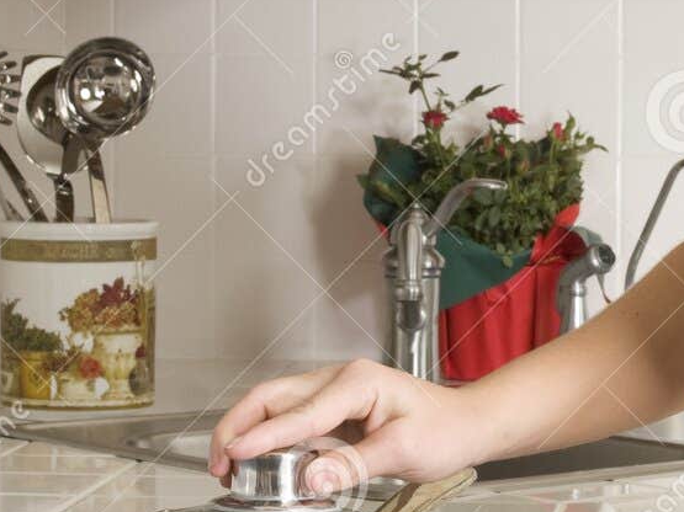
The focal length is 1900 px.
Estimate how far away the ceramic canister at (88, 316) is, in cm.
180.5
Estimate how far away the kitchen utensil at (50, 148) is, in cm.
183.9
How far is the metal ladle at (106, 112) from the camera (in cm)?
179.6
